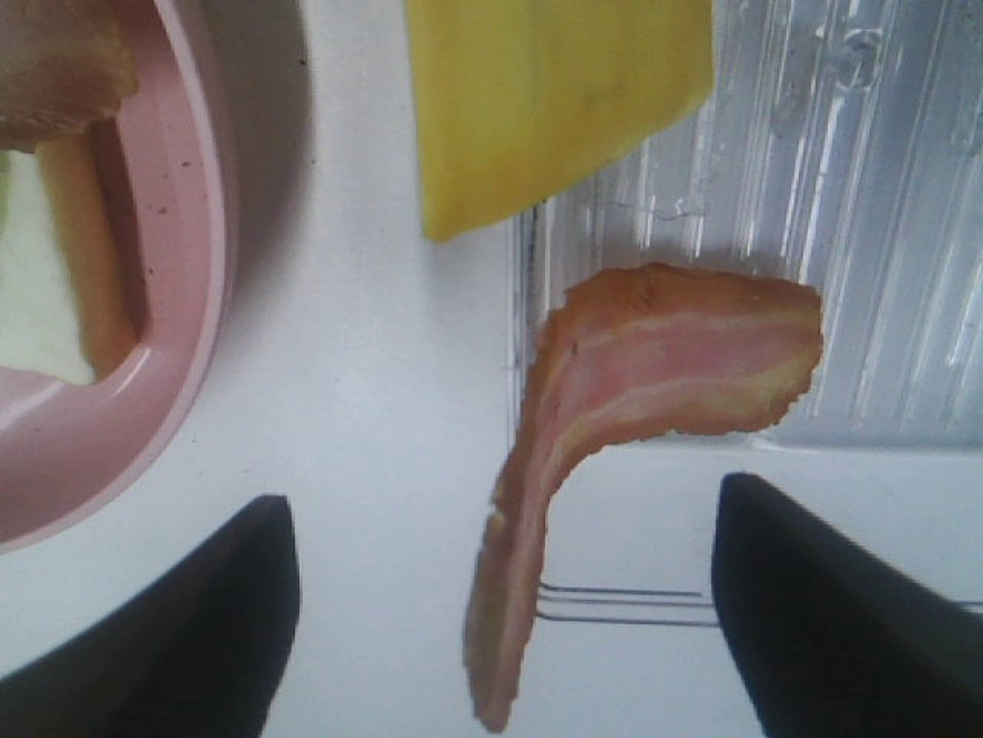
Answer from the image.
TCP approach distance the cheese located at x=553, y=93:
0.5 in
